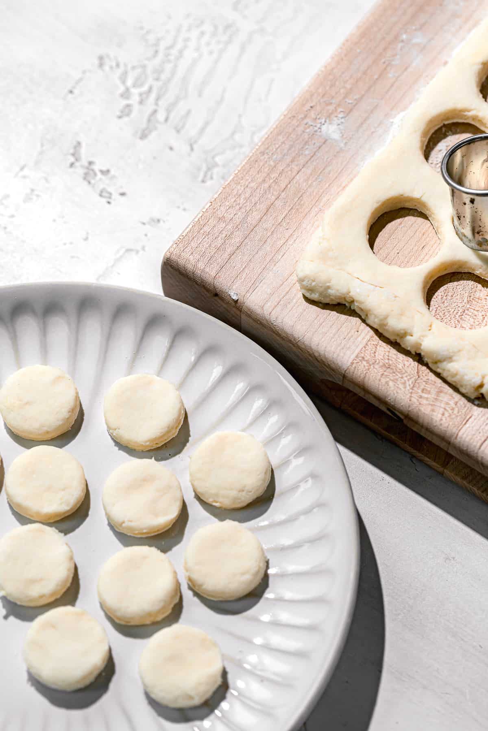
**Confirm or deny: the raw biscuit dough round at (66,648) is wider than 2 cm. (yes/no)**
yes

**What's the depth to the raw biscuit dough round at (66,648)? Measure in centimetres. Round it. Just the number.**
51

